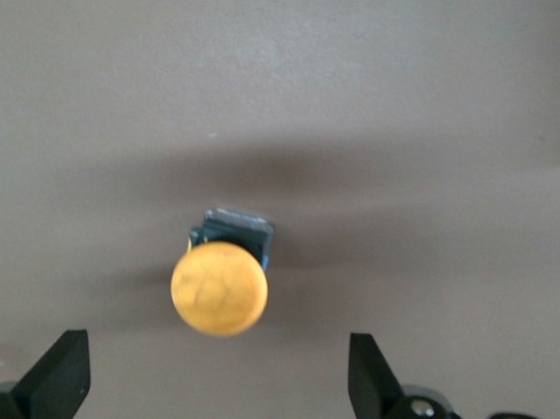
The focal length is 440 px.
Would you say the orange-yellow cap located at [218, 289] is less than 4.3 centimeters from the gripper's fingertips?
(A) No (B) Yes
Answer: (B)
